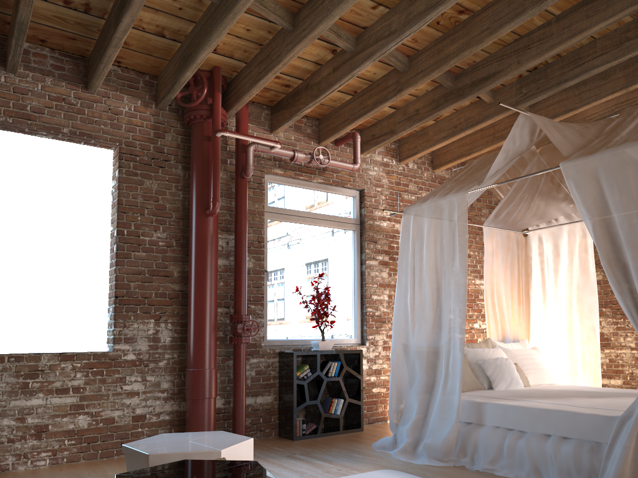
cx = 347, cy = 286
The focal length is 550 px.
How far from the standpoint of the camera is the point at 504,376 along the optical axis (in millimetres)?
4853

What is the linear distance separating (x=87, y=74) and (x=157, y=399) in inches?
113

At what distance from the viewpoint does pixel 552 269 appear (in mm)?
5724

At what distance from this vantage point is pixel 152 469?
209cm

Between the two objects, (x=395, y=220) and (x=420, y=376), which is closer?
(x=420, y=376)

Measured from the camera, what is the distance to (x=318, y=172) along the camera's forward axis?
601cm

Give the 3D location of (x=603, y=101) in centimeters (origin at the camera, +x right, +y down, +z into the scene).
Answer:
(248, -179, 531)

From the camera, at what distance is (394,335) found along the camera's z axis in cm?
478

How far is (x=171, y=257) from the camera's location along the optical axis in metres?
4.98

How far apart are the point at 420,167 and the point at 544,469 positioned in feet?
14.2

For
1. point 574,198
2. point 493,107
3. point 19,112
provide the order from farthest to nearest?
1. point 493,107
2. point 19,112
3. point 574,198

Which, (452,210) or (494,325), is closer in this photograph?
(452,210)

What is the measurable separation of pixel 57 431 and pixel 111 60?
2926 millimetres

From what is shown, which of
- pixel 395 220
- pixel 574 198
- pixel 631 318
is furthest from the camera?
pixel 395 220

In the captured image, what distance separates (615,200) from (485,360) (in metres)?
2.02

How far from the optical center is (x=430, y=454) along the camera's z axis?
422 cm

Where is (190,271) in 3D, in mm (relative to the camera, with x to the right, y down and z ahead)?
(-1373, -131, 4855)

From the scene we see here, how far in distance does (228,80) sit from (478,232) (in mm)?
3918

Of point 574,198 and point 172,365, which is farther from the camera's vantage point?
point 172,365

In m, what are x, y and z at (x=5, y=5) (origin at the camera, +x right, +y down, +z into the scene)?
(-2.47, -2.03, 3.97)

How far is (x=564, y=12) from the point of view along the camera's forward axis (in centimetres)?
430

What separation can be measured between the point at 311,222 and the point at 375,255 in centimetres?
89

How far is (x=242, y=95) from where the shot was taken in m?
4.91
